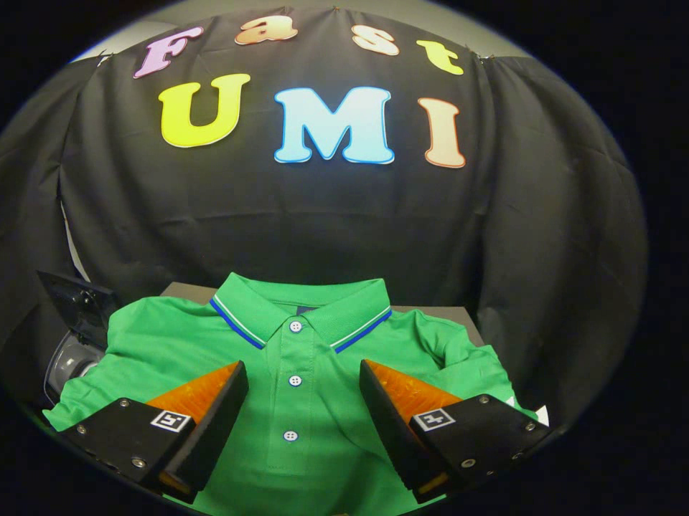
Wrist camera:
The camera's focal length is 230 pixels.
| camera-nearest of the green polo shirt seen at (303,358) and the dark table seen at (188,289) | green polo shirt |
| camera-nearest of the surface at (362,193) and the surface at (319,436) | surface at (319,436) |
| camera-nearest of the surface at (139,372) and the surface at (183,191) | surface at (139,372) |
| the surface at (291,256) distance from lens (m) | 0.767 |
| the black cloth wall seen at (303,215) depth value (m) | 0.714 |
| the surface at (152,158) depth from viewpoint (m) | 0.512 |
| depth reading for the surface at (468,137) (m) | 0.614 |
